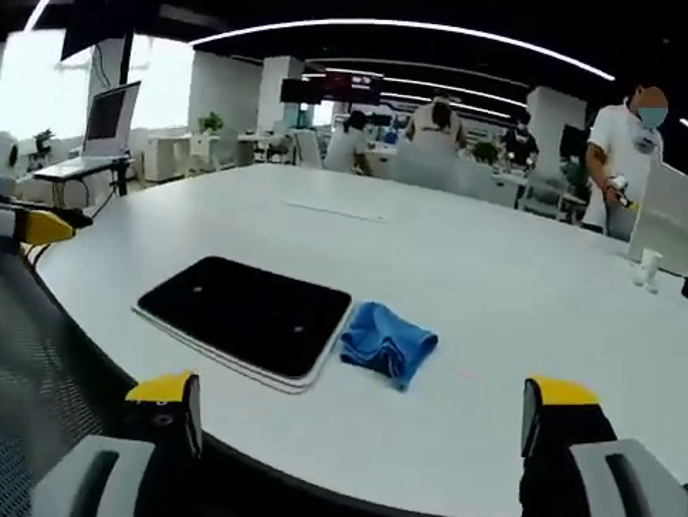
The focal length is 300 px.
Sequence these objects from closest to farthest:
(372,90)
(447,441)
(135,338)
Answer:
(447,441) < (135,338) < (372,90)

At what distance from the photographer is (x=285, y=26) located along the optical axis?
12.164 ft

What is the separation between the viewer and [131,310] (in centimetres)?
28.3

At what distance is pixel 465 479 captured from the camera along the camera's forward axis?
157 mm

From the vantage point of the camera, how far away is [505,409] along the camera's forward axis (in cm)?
21.5

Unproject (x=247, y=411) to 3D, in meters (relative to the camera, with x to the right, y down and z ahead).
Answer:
(-0.075, 0.120, 0.203)

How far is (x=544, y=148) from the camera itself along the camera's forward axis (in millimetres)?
4297

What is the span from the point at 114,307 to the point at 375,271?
0.367 m

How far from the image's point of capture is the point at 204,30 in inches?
149.24

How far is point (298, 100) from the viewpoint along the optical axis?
3.923 meters

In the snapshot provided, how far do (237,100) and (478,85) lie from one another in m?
5.216

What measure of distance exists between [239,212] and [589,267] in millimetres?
872

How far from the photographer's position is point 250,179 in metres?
1.000

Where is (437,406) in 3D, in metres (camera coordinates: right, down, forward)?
(0.079, 0.127, 0.223)

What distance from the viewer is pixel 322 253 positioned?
19.21 inches

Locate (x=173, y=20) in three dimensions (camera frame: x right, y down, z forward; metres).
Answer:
(-2.882, -3.922, 3.156)

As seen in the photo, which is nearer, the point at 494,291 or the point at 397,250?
the point at 494,291

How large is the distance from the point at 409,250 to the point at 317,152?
2.033 meters

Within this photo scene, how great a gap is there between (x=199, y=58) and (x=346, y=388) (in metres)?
6.494

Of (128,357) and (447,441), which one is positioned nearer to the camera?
(447,441)

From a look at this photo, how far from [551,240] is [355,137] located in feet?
7.404

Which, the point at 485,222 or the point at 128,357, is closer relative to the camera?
the point at 128,357

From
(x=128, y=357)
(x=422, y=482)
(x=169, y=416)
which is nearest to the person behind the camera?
(x=169, y=416)
